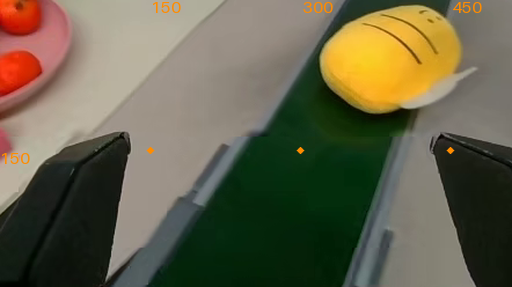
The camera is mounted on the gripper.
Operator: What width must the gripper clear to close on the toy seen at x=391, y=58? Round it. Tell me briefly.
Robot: I'd put it at 0.06 m.
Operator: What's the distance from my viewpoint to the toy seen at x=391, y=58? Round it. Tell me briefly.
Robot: Maybe 0.28 m.
